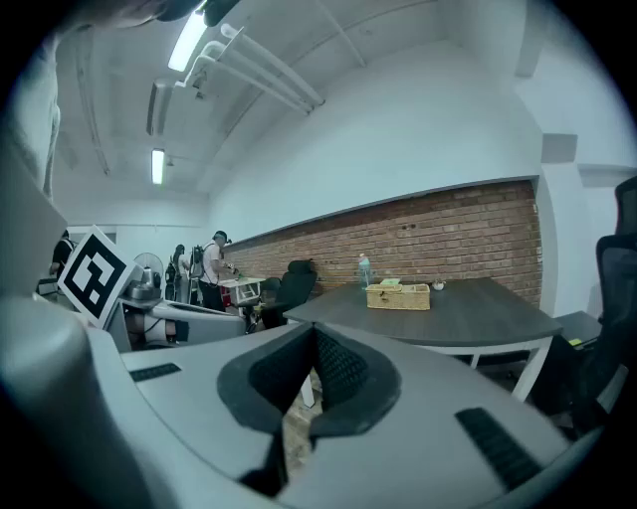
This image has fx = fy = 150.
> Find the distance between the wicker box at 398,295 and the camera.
Maybe 0.66 metres.
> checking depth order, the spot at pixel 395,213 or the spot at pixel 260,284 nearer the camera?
the spot at pixel 395,213
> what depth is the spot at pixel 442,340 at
Close to 0.36 metres.
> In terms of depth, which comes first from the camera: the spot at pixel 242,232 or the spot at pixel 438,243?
Pretty sure it's the spot at pixel 438,243.
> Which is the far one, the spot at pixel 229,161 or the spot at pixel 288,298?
The spot at pixel 229,161 is more distant.
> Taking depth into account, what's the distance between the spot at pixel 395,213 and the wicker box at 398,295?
Around 0.77 metres, point to point.
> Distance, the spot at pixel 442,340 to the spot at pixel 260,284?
Looks like 2.27 metres.
